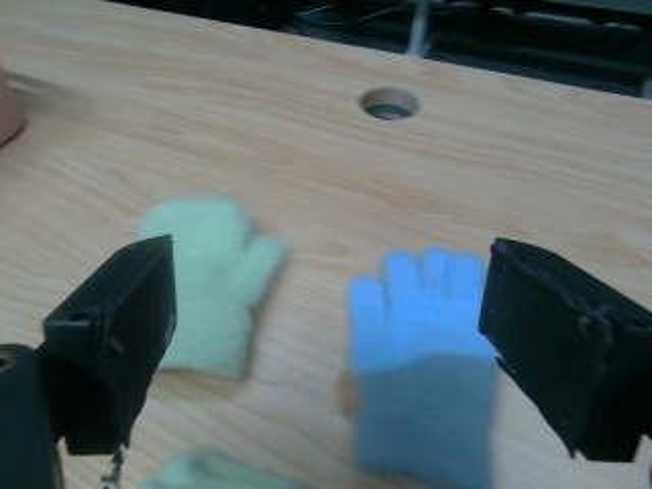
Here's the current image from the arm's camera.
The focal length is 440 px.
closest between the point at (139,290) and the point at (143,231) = point at (139,290)
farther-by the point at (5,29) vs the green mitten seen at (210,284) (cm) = 23
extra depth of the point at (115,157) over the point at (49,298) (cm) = 8
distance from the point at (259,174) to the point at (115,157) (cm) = 12
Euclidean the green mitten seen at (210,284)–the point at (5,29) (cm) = 46
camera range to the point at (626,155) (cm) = 34
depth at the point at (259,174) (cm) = 32
